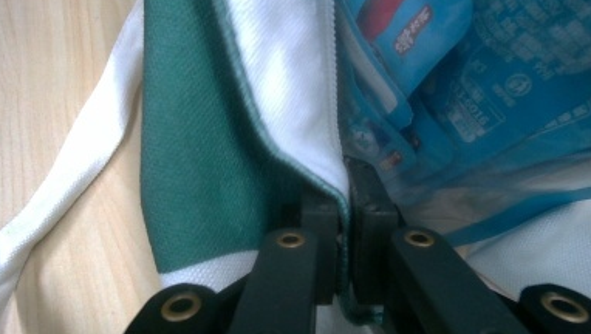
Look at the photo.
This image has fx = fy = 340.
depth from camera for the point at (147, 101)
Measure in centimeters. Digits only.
8.7
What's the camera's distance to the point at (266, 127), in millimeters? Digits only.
81
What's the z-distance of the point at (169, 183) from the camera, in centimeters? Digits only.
9.1
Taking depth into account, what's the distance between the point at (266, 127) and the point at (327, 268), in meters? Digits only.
0.037
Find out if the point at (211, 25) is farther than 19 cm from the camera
no
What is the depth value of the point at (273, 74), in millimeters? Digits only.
80
